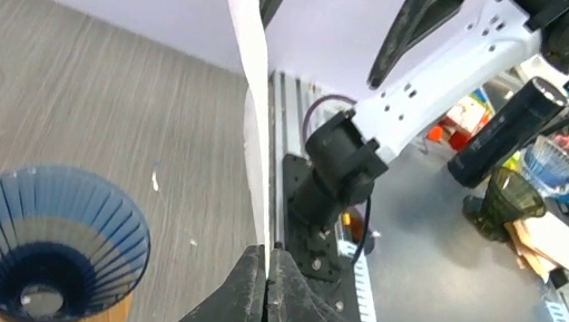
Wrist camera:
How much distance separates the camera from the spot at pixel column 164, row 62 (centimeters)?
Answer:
72.3 cm
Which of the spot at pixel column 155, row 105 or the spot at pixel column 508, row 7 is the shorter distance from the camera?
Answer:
the spot at pixel column 508, row 7
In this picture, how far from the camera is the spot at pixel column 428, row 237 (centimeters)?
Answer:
72.0 cm
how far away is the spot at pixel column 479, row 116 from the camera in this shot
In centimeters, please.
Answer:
94.9 cm
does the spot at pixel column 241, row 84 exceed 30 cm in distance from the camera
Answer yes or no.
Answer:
yes
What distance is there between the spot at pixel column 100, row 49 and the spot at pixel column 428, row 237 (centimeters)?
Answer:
54.5 cm
